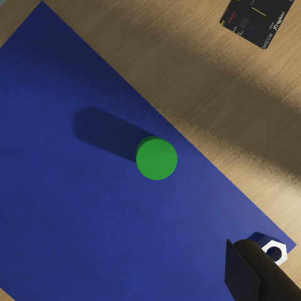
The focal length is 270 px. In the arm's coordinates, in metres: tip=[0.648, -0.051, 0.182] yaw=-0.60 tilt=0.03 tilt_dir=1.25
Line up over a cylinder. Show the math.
Cylinder: at (155, 158)
Going straight down, the gripper lands at: (128, 171)
Error right in the image ≈ 0.023 m
Error up in the image ≈ 0.021 m
Image right, in the arm's axes = (cos(yaw), sin(yaw)) = (cos(-0.60), sin(-0.60)) = (0.825, -0.565)
Image up, in the arm's axes = (-sin(yaw), cos(yaw)) = (0.565, 0.825)
Move = error right × image right + error up × image up = 0.023 × (0.825, -0.565) + 0.021 × (0.565, 0.825) = (0.031, 0.004) m
Target = tip + move = (0.648, -0.051) + (0.031, 0.004) = (0.679, -0.047) m
Distance to move = √(0.031² + 0.004²) = 0.031 m
Lined up before moving (within 0.02 m)? 0.031 ≥ 0.02, so no
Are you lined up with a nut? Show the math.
Nut: at (278, 250)
Going straight down, the gripper lands at: (128, 171)
Error right in the image ≈ 0.156 m
Error up in the image ≈ -0.079 m
Image right, in the arm's axes = (cos(yaw), sin(yaw)) = (cos(-0.60), sin(-0.60)) = (0.825, -0.565)
Image up, in the arm's axes = (-sin(yaw), cos(yaw)) = (0.565, 0.825)
Move = error right × image right + error up × image up = 0.156 × (0.825, -0.565) + (-0.079) × (0.565, 0.825) = (0.084, -0.153) m
Target = tip + move = (0.648, -0.051) + (0.084, -0.153) = (0.732, -0.204) m
Distance to move = √(0.084² + (-0.153)²) = 0.175 m
Lined up (within 0.02 m)? 0.175 ≥ 0.02, so no
